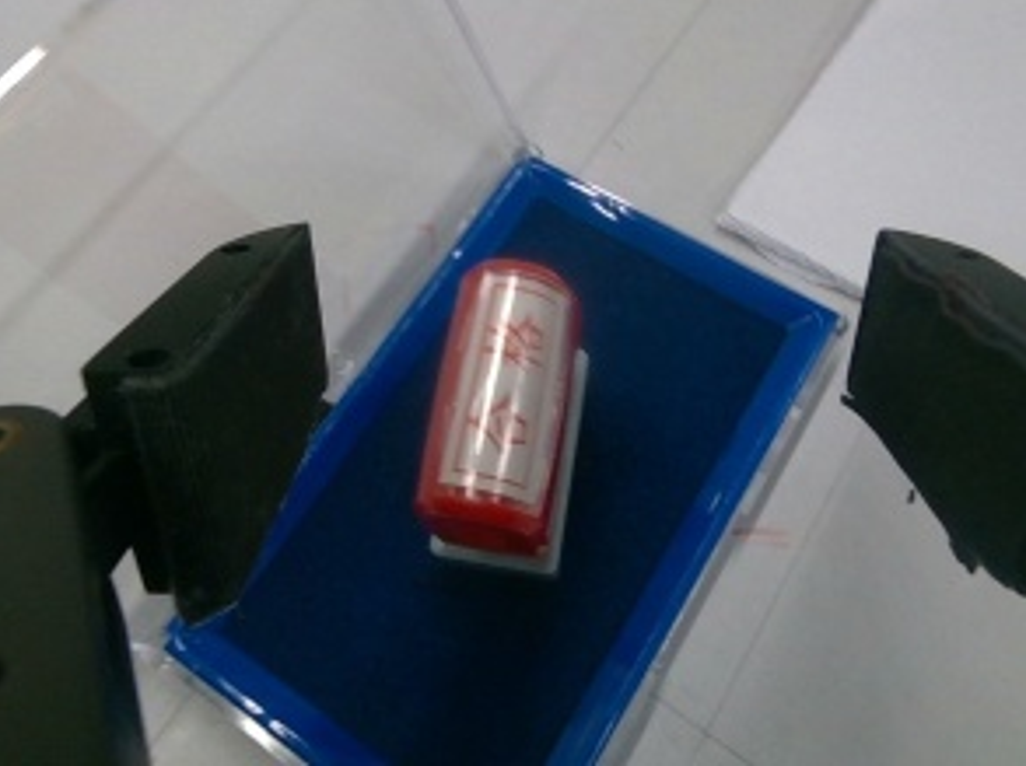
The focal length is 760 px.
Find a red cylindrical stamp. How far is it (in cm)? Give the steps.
Position in the image: (495, 435)
Opposite edges: (478, 546), (521, 259)
Size in pixels = sqrt((521 - 478)**2 + (546 - 259)**2) = 290 px
True size ~ 4.2 cm
Distance from the camera = focal length * true size / size in pixels = 760 * 4.2 / 290 = 11.0 cm
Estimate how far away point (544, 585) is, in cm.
14.8
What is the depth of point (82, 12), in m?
0.23
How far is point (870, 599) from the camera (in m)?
0.16
